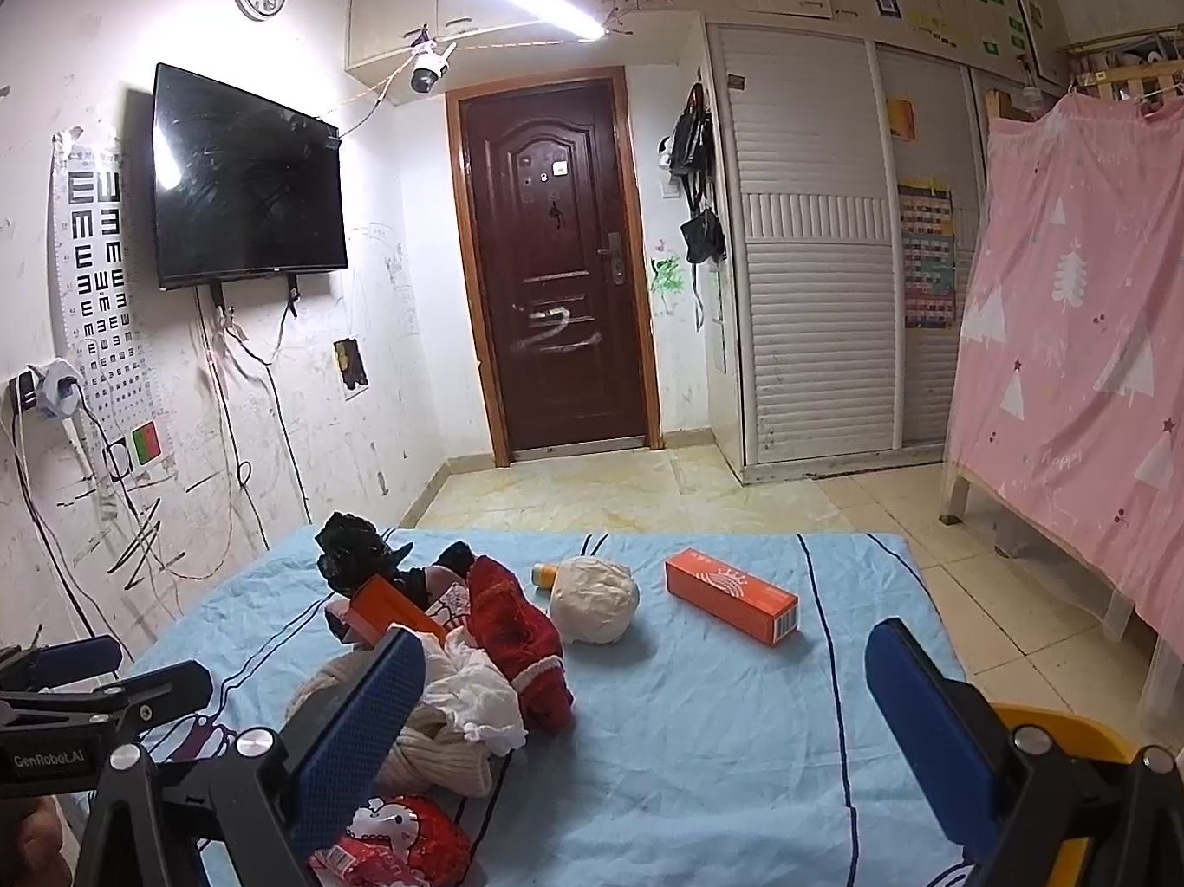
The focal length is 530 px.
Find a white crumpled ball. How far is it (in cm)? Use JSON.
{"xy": [595, 599], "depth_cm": 30.1}
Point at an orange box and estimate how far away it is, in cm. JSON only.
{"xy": [733, 595], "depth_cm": 30.4}
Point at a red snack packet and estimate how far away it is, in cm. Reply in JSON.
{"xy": [395, 844], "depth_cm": 15.2}
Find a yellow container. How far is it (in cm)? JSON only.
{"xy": [1065, 730], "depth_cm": 28.8}
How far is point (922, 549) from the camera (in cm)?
165.5
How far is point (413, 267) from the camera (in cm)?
234.8
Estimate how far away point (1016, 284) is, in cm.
128.6
